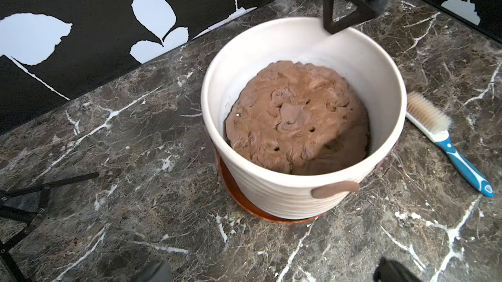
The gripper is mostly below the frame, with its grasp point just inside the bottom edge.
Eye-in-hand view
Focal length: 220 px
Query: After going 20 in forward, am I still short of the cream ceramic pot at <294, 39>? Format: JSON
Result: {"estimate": false}
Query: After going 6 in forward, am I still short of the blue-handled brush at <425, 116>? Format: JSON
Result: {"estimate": true}
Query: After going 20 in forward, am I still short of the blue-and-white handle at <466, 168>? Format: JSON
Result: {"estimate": false}
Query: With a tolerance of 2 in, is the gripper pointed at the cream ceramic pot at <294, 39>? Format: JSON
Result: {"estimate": false}
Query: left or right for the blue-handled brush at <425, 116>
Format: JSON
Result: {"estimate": "right"}
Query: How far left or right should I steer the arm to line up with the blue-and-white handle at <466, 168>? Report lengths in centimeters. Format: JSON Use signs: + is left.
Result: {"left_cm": -30.6}
